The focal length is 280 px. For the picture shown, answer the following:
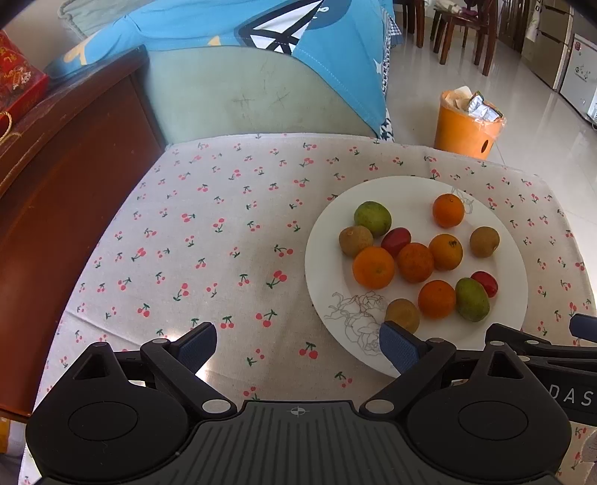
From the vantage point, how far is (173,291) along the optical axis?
0.236 metres

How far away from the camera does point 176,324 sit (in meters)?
0.217

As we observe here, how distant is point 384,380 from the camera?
0.182 m

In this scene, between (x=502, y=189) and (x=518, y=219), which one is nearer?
(x=518, y=219)

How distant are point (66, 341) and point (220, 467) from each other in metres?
0.288

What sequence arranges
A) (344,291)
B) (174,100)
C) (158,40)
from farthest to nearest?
(174,100)
(158,40)
(344,291)

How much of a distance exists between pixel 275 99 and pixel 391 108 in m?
0.955

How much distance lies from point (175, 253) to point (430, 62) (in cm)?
207.0

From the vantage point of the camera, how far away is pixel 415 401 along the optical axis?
61 millimetres

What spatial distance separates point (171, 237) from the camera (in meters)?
0.271

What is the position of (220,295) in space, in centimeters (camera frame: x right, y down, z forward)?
(-6.8, 3.2, 23.1)

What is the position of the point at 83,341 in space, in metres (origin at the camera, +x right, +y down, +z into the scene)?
(-0.217, 0.084, 0.208)

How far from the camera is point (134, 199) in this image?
12.18 inches

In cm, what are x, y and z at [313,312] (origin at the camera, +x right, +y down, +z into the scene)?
(1.1, 4.3, 21.7)

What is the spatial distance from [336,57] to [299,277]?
236mm

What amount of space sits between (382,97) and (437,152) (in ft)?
0.333

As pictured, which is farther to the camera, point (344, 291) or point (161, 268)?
point (161, 268)

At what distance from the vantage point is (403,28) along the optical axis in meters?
2.025

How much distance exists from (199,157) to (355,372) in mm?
326

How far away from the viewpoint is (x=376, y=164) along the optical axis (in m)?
0.307

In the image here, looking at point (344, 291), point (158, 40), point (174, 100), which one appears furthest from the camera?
point (174, 100)

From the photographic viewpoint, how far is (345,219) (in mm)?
254

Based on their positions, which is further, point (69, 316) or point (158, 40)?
point (158, 40)
